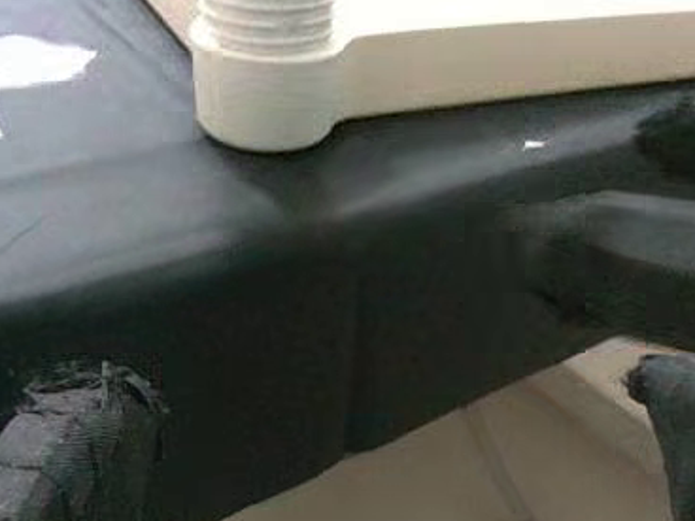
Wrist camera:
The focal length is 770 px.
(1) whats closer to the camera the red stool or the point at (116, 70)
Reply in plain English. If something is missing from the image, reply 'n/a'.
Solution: n/a
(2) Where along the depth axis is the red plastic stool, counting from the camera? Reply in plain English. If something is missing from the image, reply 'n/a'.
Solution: n/a
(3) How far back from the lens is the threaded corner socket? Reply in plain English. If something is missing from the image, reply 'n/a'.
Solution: Close to 27 centimeters.
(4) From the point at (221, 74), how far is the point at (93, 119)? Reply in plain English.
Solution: Around 6 centimeters, point to point.
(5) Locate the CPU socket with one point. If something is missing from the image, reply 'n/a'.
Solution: n/a
